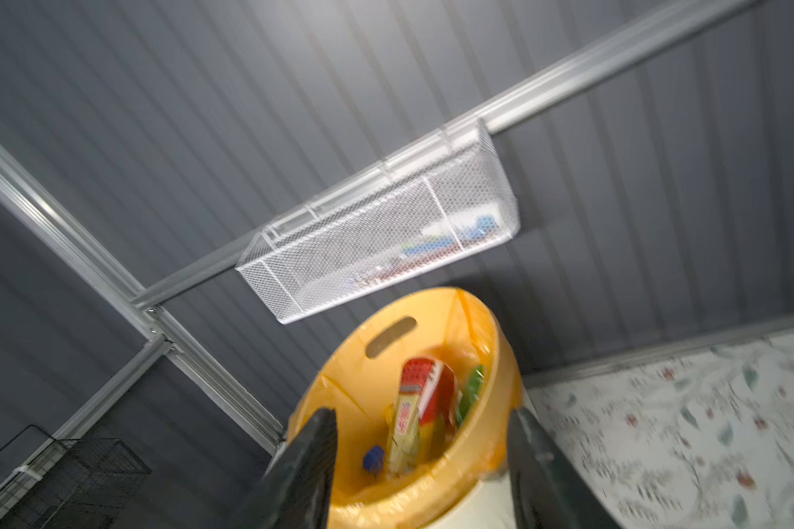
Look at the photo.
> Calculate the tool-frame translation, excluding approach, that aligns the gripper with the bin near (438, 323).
Right by 27 millimeters / down by 255 millimeters.
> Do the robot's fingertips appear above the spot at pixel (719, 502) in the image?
Yes.
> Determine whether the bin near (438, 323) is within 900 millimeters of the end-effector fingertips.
Yes.
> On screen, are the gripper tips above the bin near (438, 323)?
No.
